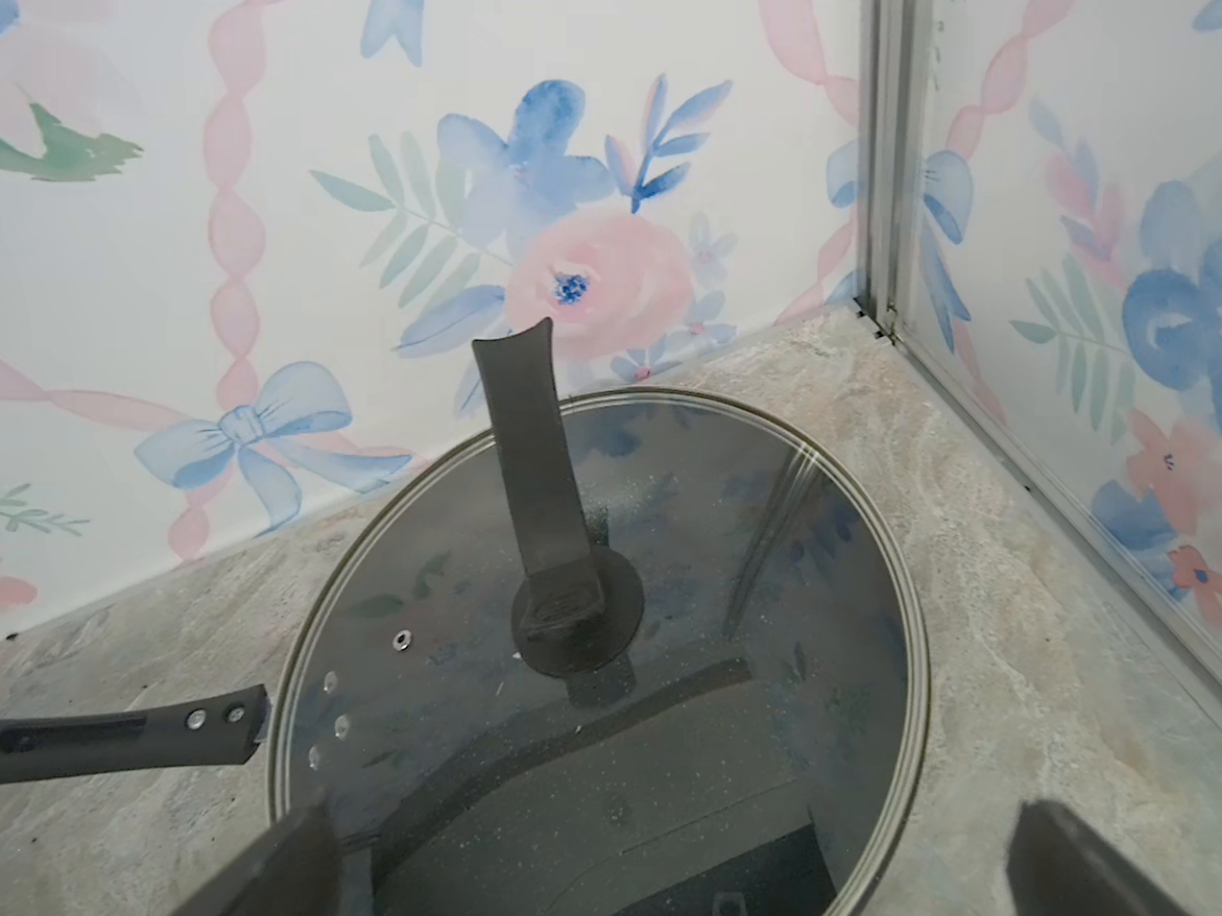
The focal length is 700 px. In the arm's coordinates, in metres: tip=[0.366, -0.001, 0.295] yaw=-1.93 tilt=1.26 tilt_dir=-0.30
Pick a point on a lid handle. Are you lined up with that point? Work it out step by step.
Lid handle: pixel (592, 581)
Spot straight below the gripper: below the picture
Error right in the picture ≈ -0.077 m
Error up in the picture ≈ 0.152 m
Picture right, in the arm's axes = (cos(yaw), sin(yaw)) = (cos(-1.93), sin(-1.93)) = (-0.352, -0.936)
Picture up, in the arm's axes = (-sin(yaw), cos(yaw)) = (0.936, -0.352)
Move = error right * picture right + error up * picture up = -0.077 * (-0.352, -0.936) + 0.152 * (0.936, -0.352) = (0.169, 0.019) m
New position = tip + move = (0.366, -0.001) + (0.169, 0.019) = (0.535, 0.018) m
Distance to move = sqrt(0.169^2 + 0.019^2) = 0.170 m
Lined up (within 0.02 m)? 0.170 >= 0.02, so no
